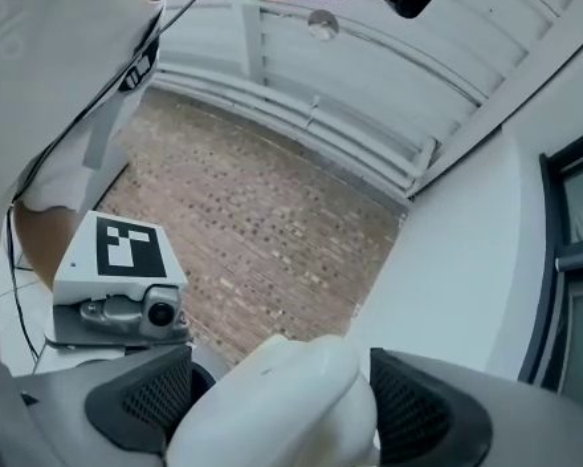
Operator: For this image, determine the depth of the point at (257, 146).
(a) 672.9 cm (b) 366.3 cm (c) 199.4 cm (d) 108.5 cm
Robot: (c)
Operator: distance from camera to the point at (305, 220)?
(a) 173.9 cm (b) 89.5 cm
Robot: (a)
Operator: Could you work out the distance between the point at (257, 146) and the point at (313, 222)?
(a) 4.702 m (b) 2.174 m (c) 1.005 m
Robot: (c)
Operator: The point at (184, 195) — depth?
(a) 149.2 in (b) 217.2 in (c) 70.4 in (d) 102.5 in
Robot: (c)
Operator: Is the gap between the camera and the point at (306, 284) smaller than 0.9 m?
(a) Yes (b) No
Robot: (b)
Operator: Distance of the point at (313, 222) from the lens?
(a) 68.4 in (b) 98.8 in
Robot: (a)
